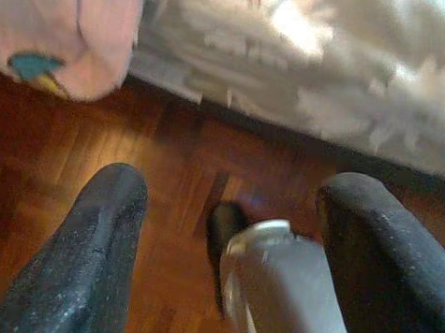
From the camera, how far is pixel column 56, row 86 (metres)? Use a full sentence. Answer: The camera is separated from pixel column 56, row 86 by 0.369 metres.
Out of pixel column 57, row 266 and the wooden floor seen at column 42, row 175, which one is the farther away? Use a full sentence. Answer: As for pixel column 57, row 266 and the wooden floor seen at column 42, row 175, the farther away is the wooden floor seen at column 42, row 175.
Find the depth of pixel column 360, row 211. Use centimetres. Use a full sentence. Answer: In this image, the depth of pixel column 360, row 211 is roughly 8.1 centimetres.
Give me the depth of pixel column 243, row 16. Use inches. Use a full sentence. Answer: The range from the camera to pixel column 243, row 16 is 10.0 inches.
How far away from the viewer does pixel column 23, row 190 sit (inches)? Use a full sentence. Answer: In this image, the depth of pixel column 23, row 190 is roughly 25.3 inches.
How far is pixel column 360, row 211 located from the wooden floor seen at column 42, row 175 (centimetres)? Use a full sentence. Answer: The straight-line distance between pixel column 360, row 211 and the wooden floor seen at column 42, row 175 is 66.0 centimetres.
